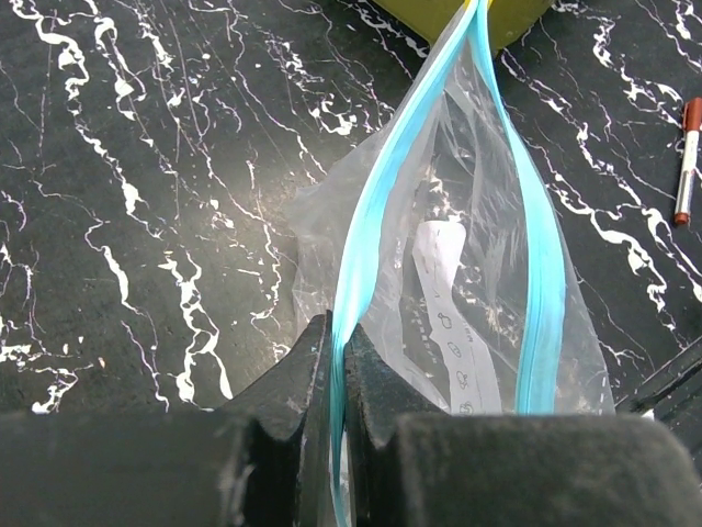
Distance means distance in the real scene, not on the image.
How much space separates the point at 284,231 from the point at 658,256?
1.058 ft

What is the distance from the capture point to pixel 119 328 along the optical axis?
34.6 cm

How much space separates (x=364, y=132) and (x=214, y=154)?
13.3cm

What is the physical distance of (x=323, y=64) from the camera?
17.60 inches

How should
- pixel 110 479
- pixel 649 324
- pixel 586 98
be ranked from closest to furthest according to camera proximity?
pixel 110 479 < pixel 649 324 < pixel 586 98

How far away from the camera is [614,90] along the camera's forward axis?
47.0 centimetres

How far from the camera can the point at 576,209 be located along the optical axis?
0.42 m

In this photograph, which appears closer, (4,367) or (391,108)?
(4,367)

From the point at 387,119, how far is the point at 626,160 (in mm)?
227

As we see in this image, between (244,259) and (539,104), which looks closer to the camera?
(244,259)

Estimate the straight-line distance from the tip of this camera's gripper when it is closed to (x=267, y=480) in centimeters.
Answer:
10.7

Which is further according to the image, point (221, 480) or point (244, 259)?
point (244, 259)

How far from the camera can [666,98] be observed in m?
0.47

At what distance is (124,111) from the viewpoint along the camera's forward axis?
0.41 meters

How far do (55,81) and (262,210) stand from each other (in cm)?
22.3

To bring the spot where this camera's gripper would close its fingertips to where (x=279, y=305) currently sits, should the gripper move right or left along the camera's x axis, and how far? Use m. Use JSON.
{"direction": "left", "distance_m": 0.051}

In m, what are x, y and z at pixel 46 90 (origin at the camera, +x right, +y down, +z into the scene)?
(-0.266, -0.151, 0.408)

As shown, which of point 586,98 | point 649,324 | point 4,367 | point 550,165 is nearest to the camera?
point 4,367

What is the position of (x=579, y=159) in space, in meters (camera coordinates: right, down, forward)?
(0.211, -0.096, 0.438)

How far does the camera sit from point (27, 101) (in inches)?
15.87

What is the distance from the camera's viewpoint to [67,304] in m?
0.35

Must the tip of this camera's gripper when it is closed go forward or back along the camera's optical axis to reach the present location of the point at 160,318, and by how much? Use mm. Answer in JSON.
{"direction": "forward", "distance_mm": 203}

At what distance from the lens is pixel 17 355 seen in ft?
1.09

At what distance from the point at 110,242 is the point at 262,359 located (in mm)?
153

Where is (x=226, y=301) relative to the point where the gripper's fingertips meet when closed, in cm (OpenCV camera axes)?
(-9.1, 0.9, 21.2)

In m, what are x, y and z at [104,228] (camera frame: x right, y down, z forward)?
(-0.195, -0.027, 0.371)

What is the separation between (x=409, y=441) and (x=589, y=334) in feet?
1.30
